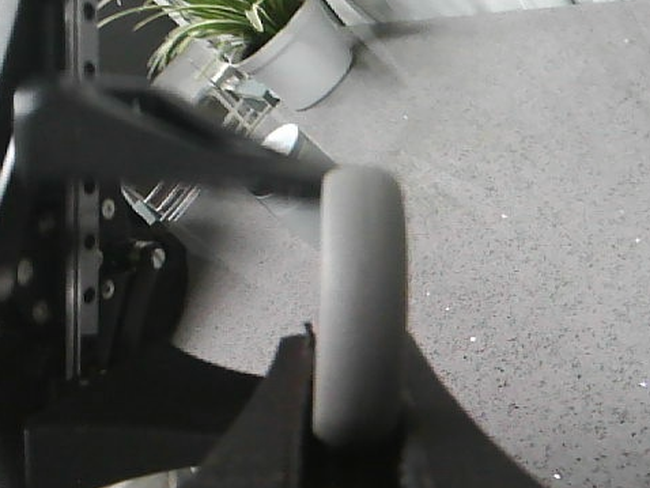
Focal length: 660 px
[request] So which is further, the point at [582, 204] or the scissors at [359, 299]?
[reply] The point at [582, 204] sits farther back.
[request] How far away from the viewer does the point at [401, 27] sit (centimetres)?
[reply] Depth: 106.7 cm.
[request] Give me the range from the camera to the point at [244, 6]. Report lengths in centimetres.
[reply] Around 102.5 cm.
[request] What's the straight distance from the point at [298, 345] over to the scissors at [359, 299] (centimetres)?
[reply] ~3.0 cm
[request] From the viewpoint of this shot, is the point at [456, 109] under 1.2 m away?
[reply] yes
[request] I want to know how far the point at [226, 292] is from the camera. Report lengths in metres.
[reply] Close to 0.890 m.
